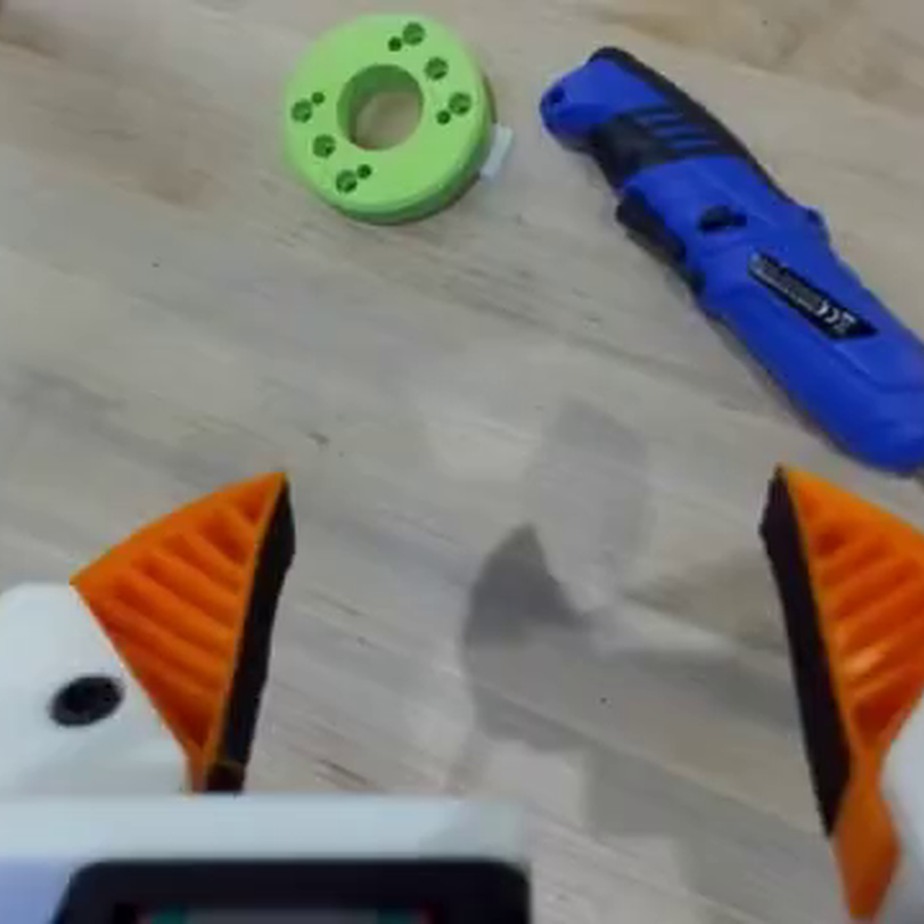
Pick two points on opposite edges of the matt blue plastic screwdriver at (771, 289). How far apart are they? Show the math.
True span ≈ 5.0 cm
Endpoints: (729, 331), (828, 234)
Span in pixels = √((828 − 729)² + (331 − 234)²) = 139 px
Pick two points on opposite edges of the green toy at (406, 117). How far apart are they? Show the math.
True span ≈ 8.8 cm
Endpoints: (286, 125), (491, 112)
Span in pixels = √((491 − 286)² + (125 − 112)²) = 205 px
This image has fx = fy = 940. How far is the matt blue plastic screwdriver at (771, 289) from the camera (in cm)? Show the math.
Distance from the camera = focal length × true span / span in pixels = 940 × 5.0 / 139 = 33.8 cm
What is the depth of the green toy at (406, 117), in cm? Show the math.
Distance from the camera = focal length × true span / span in pixels = 940 × 8.8 / 205 = 40.4 cm
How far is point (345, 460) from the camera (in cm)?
40.3
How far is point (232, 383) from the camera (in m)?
0.414
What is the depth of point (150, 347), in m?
0.422
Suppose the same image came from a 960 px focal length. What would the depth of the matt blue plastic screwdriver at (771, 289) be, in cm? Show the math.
Distance from the camera = focal length × true span / span in pixels = 960 × 5.0 / 139 = 34.5 cm
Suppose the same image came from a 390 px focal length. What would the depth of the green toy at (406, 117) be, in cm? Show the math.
Distance from the camera = focal length × true span / span in pixels = 390 × 8.8 / 205 = 16.7 cm
